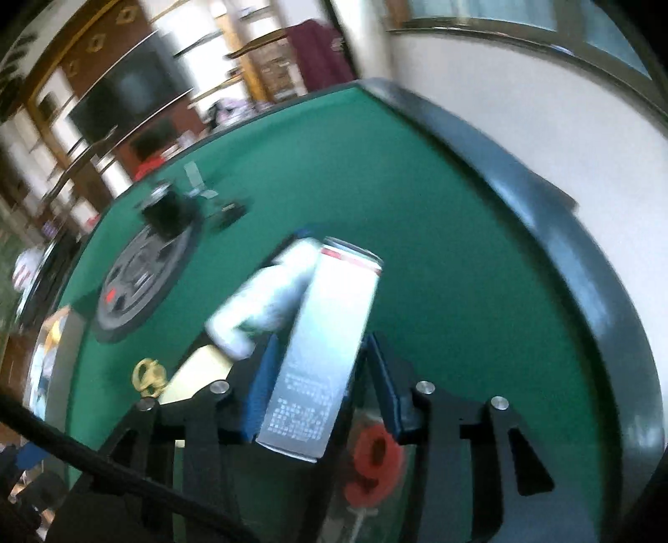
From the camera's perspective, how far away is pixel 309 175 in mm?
261

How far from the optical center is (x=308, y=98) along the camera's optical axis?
0.48m

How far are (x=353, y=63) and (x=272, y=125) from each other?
1.39 metres

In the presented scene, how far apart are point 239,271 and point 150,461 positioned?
0.17m

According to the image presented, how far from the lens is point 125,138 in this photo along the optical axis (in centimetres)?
151.3

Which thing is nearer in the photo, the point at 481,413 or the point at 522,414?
the point at 481,413

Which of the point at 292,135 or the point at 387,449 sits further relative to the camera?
the point at 292,135

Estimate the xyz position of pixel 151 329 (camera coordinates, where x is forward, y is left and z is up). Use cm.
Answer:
(20.1, 16.0, -5.0)

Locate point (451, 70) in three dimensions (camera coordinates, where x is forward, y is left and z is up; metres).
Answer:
(0.864, -0.658, 1.030)

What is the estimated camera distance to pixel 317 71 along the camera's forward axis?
0.82 metres

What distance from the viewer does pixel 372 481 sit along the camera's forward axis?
0.297 ft

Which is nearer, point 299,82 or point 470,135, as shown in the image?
point 470,135

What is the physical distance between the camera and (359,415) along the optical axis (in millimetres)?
111

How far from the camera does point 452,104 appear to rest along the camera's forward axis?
1033 mm

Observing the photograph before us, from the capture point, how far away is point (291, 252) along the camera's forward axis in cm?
15.4

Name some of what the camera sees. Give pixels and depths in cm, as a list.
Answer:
- white bottle [267, 296]: 13.9 cm
- long grey box [329, 334]: 10.4 cm

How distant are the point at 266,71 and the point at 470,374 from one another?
4.183 feet

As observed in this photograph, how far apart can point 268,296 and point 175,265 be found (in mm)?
167
